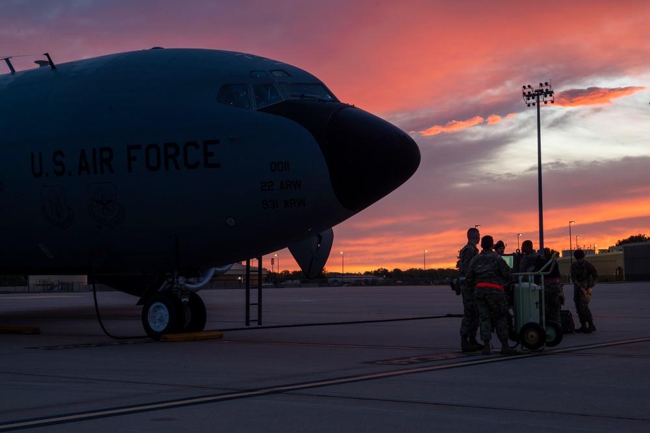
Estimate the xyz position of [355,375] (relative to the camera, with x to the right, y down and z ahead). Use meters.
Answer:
(0.42, 2.18, 10.59)

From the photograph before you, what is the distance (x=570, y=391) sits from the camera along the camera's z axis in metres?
9.08

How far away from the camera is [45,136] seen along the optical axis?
57.1ft

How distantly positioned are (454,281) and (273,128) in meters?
6.46

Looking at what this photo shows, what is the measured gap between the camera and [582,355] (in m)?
13.2

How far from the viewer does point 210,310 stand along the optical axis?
31.7 m

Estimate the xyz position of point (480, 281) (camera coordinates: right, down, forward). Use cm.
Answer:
(278, 116, 1377)

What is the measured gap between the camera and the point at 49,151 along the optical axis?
1723 centimetres

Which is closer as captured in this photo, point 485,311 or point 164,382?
point 164,382

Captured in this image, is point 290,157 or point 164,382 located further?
point 290,157

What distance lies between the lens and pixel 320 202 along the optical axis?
1520 cm

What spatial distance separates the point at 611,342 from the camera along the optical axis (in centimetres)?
1573

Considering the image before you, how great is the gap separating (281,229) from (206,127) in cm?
265

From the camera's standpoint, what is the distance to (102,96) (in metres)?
17.2

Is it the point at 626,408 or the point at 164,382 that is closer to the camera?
the point at 626,408

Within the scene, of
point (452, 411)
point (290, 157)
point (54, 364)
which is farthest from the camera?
point (290, 157)

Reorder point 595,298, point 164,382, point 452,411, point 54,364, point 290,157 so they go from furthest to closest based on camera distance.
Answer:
point 595,298
point 290,157
point 54,364
point 164,382
point 452,411

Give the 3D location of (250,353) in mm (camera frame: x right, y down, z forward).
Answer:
(-1358, 2496, 14055)

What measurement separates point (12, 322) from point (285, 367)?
16.5m

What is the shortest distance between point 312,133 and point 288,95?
1.49 metres

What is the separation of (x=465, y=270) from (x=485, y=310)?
2451 mm

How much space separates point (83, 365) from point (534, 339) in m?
7.75

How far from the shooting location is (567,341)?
54.5ft
